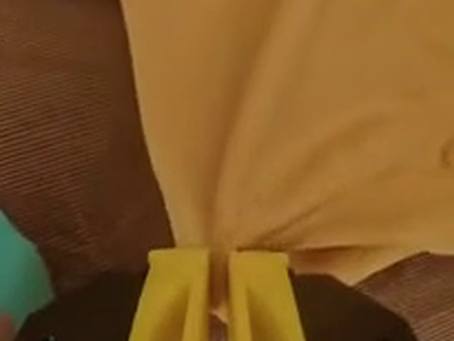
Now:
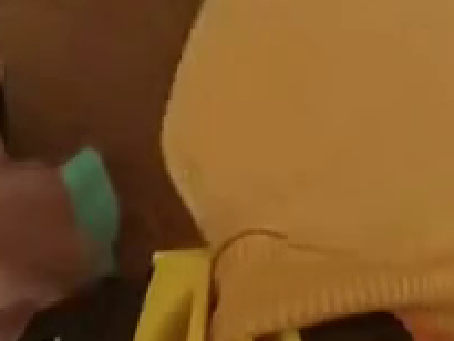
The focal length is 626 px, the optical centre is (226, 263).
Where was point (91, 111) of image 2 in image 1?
out of view
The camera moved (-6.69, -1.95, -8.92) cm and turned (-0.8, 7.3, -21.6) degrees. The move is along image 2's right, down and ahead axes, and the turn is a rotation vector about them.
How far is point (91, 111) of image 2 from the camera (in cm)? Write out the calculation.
Same point in image 1: out of view, so can't triangulate
Depth by eye ≈ 45.3 cm
